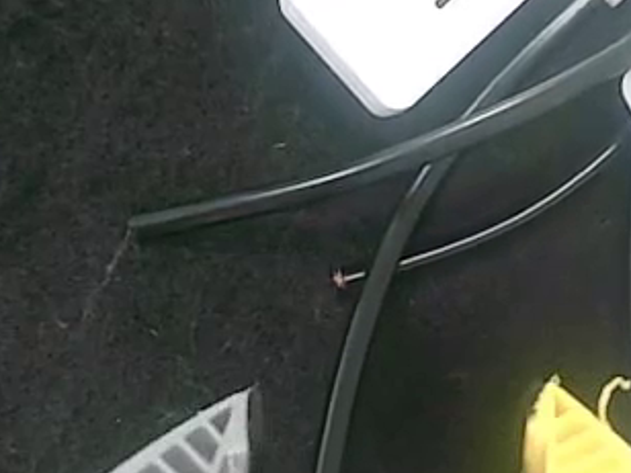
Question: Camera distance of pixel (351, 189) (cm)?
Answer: 16.6 cm

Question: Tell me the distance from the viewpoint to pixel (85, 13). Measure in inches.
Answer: 6.4 in

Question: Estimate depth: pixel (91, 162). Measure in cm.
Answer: 16.3 cm

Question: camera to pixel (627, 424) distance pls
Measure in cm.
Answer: 17.4 cm

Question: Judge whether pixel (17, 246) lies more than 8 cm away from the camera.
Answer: yep

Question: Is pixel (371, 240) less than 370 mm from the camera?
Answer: yep

